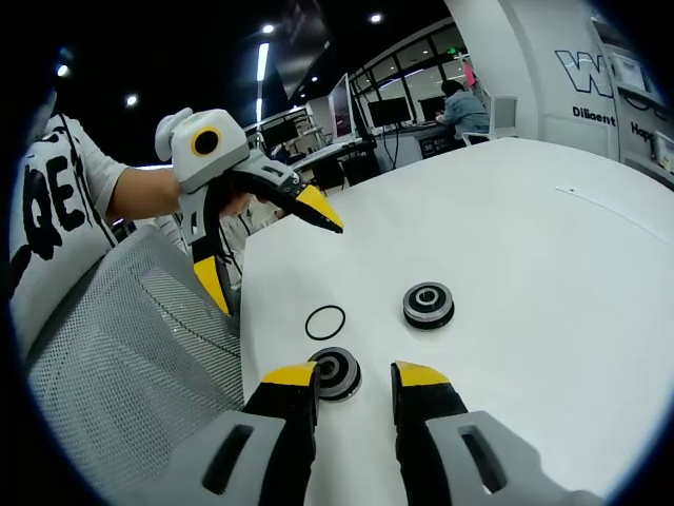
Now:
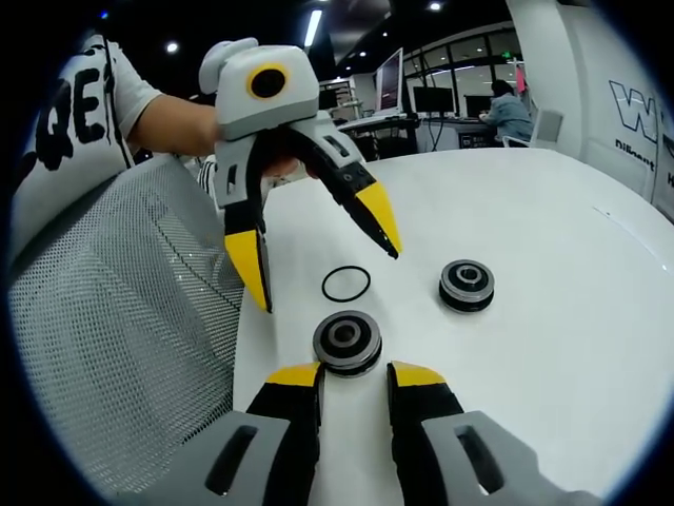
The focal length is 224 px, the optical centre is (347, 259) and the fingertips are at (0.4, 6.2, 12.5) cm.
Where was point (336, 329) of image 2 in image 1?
[320, 364]
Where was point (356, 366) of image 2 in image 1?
[339, 393]
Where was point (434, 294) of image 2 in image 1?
[400, 318]
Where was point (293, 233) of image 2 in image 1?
[273, 279]
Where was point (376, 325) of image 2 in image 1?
[352, 357]
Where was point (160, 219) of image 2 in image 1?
[154, 290]
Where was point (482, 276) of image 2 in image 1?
[440, 295]
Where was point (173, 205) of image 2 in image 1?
[162, 274]
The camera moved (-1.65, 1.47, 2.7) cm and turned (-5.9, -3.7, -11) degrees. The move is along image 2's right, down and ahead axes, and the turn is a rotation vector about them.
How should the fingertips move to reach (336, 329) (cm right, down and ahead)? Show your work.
Match in image 1: (320, 364)
Lens distortion: too large to triangulate
Depth by eye ~ 13.1 cm
Right of the camera ~ -0.7 cm
Down from the camera ~ 4.3 cm
From the fingertips = (right, down, depth) - fingertips = (-0.7, 4.3, 13.1) - (0.4, 6.2, 12.5) = (-1.1, -1.9, 0.6) cm
Between the fingers? no
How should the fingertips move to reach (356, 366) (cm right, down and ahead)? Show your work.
Match in image 1: (339, 393)
Lens distortion: too large to triangulate
Depth by eye ~ 11.5 cm
Right of the camera ~ 0.5 cm
Down from the camera ~ 6.0 cm
From the fingertips = (right, down, depth) - fingertips = (0.5, 6.0, 11.5) - (0.4, 6.2, 12.5) = (0.1, -0.2, -1.0) cm
Between the fingers? yes
